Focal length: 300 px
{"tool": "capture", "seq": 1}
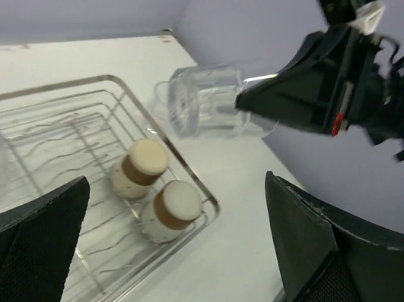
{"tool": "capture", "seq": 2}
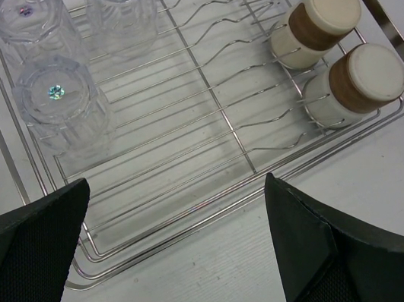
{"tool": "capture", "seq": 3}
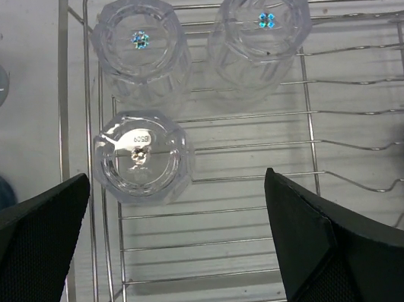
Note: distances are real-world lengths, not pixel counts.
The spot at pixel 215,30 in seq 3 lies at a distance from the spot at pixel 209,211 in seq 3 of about 174 millimetres.
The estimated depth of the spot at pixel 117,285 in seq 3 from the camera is 295 millimetres.
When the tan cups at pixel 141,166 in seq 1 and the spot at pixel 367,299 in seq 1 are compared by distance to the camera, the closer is the spot at pixel 367,299 in seq 1.
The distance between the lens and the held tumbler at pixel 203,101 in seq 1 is 264 millimetres.
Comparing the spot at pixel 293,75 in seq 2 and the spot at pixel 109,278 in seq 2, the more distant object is the spot at pixel 293,75 in seq 2.
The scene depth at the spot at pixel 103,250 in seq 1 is 445 millimetres.
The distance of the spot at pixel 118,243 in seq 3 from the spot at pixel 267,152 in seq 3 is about 180 millimetres.
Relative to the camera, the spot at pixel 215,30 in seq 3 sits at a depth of 230 millimetres.
